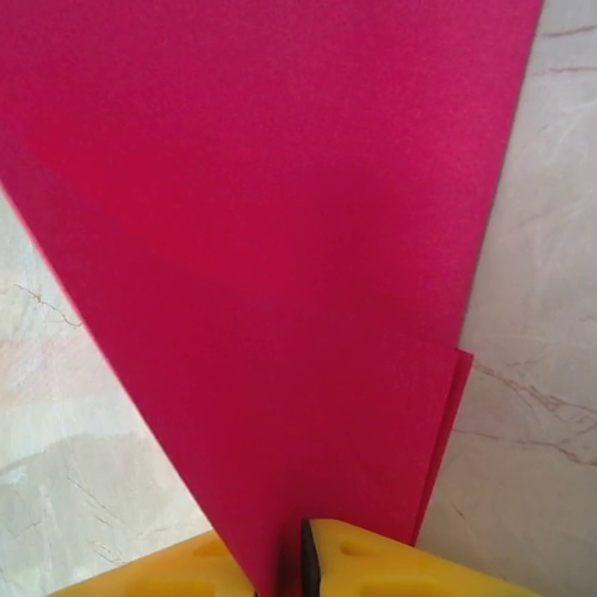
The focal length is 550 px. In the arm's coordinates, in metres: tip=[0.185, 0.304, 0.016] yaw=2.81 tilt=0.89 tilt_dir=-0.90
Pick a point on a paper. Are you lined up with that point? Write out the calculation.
Paper: pixel (258, 210)
Going straight down, the gripper lands at: (323, 531)
Error right in the image ≈ 0.008 m (measured in the arm's xy plane; from this camera angle, the point appears left of the landing spot)
Error up in the image ≈ 0.053 m
Image right, in the arm's axes = (cos(yaw), sin(yaw)) = (cos(2.81), sin(2.81)) = (-0.946, 0.326)
Image up, in the arm's axes = (-sin(yaw), cos(yaw)) = (-0.326, -0.946)
Move = error right × image right + error up × image up = 0.008 × (-0.946, 0.326) + 0.053 × (-0.326, -0.946) = (-0.025, -0.048) m
New position = tip + move = (0.185, 0.304) + (-0.025, -0.048) = (0.160, 0.256) m
Distance to move = √((-0.025)² + (-0.048)²) = 0.054 m
Lined up (within 0.02 m)? 0.054 ≥ 0.02, so no
